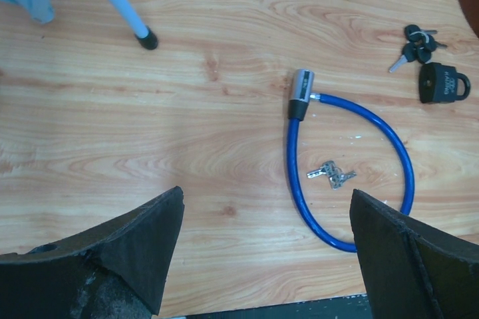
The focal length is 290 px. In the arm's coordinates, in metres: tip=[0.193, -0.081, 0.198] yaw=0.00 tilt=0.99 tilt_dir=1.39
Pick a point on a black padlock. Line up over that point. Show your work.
Black padlock: at (441, 82)
Going straight down, the gripper lands at: (222, 188)
Offset right in the picture ≈ 0.299 m
Offset up in the picture ≈ 0.151 m
Picture right, in the arm's axes = (cos(yaw), sin(yaw)) = (cos(0.00), sin(0.00)) = (1.000, 0.000)
Picture up, in the arm's axes = (-sin(yaw), cos(yaw)) = (0.000, 1.000)
Move = offset right × picture right + offset up × picture up = 0.299 × (1.000, 0.000) + 0.151 × (0.000, 1.000) = (0.299, 0.151) m
Goal = tip + move = (0.193, -0.081) + (0.299, 0.151) = (0.492, 0.070) m
Distance to move = √(0.299² + 0.151²) = 0.335 m
Lined up before the move (within 0.02 m)? 0.335 ≥ 0.02, so no
